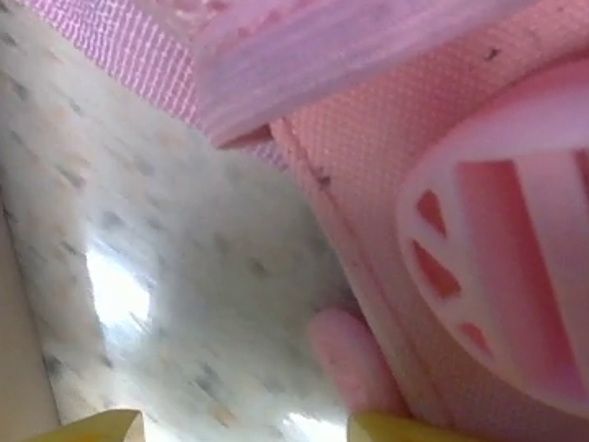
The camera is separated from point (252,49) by 6.1 centimeters.
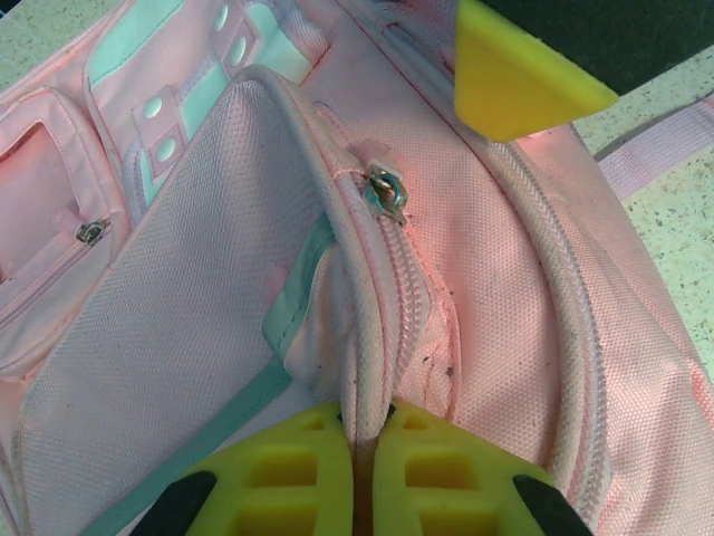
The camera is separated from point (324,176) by 9.5 centimeters.
